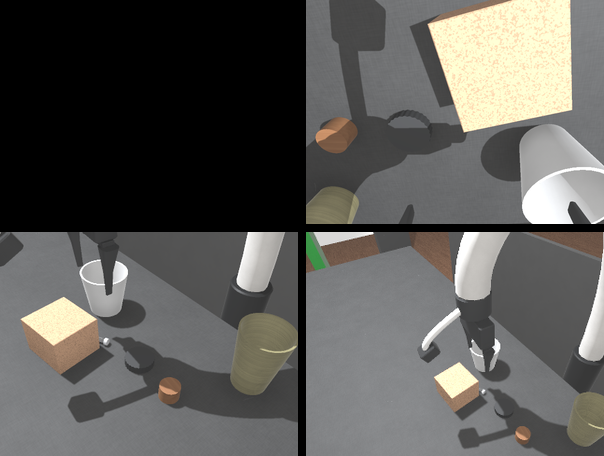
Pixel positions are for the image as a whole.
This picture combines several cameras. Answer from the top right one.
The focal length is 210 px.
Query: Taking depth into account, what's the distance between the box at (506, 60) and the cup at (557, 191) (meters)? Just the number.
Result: 0.170
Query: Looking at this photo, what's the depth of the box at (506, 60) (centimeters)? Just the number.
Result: 13.3
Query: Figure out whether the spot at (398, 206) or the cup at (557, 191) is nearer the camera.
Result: cup at (557, 191)
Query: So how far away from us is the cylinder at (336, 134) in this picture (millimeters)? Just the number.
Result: 228
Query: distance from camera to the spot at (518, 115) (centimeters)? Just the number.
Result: 15.3
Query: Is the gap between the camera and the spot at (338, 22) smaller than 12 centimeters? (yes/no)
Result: no
